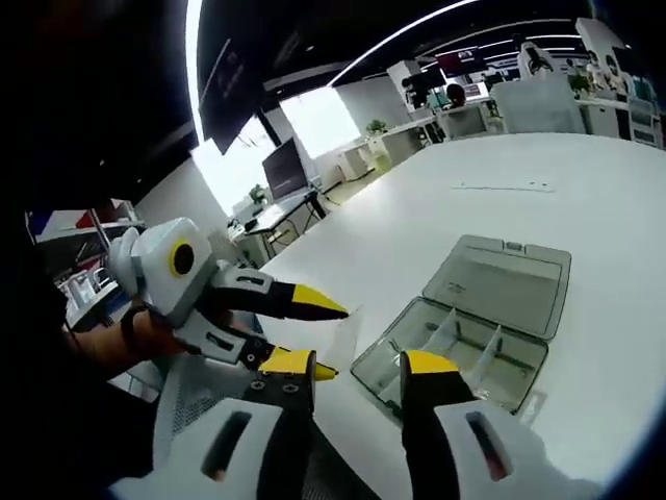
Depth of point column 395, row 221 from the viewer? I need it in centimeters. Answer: Approximately 54 cm
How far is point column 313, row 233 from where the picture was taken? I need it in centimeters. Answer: Approximately 77 cm
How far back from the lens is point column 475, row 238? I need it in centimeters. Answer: Approximately 27 cm
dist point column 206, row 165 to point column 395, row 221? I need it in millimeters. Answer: Approximately 4400 mm
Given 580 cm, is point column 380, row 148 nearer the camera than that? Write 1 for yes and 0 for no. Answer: 1
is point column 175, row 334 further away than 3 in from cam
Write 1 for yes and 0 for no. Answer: 1
